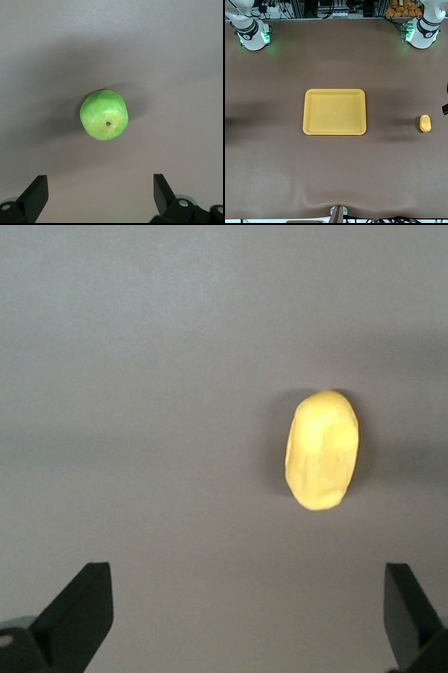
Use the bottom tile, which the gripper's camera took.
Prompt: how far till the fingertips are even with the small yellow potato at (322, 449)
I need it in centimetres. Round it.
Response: In the pointing direction, the distance still to close between the jaws and the small yellow potato at (322, 449) is 16 centimetres.

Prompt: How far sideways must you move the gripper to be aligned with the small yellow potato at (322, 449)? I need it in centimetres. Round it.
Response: The left/right displacement of the small yellow potato at (322, 449) relative to the tool tip is 4 centimetres to the right.

